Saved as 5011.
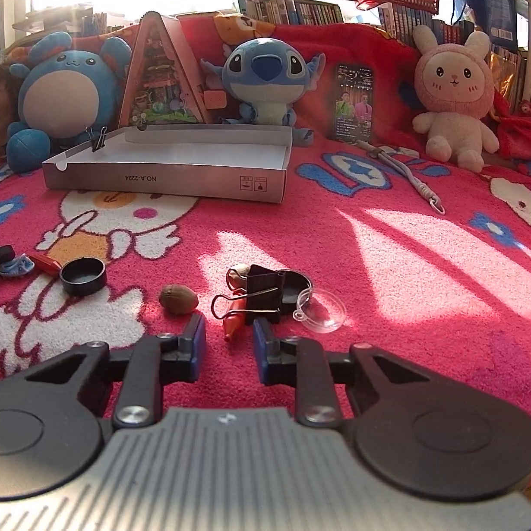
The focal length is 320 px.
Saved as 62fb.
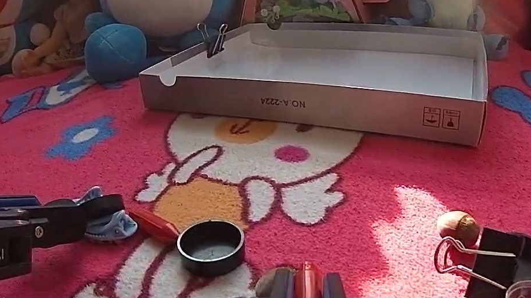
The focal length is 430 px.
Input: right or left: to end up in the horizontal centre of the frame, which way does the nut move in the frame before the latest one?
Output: right
